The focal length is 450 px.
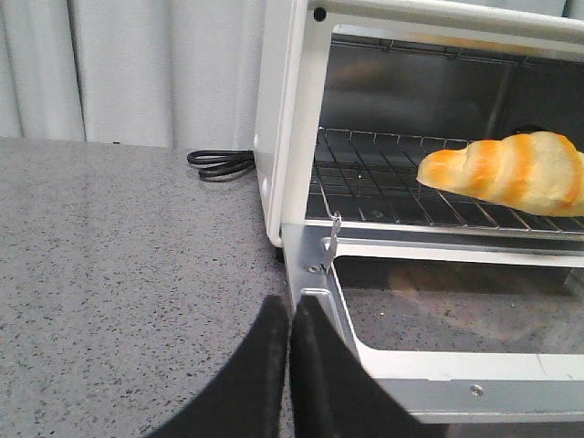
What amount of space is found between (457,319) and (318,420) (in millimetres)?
288

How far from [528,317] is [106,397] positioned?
287 mm

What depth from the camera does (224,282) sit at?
33.7cm

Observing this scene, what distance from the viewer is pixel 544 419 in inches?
8.21

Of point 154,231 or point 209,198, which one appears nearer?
point 154,231

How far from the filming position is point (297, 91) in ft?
0.960

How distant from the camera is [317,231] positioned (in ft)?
1.099

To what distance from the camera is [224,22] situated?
539 mm

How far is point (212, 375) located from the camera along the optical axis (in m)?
0.256

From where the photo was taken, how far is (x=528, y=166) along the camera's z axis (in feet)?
1.016

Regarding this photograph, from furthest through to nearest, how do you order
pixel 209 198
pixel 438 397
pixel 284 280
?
pixel 209 198
pixel 284 280
pixel 438 397

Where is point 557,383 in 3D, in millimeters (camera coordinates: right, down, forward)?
(132, 91, 226)

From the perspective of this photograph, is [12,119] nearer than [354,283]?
No

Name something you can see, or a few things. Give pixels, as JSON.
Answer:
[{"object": "black cord", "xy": [221, 165]}]

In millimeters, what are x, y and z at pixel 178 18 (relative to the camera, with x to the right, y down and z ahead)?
(-135, -215, 535)

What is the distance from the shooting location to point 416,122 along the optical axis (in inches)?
21.95

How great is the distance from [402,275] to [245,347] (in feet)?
0.992

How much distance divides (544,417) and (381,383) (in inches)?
2.92
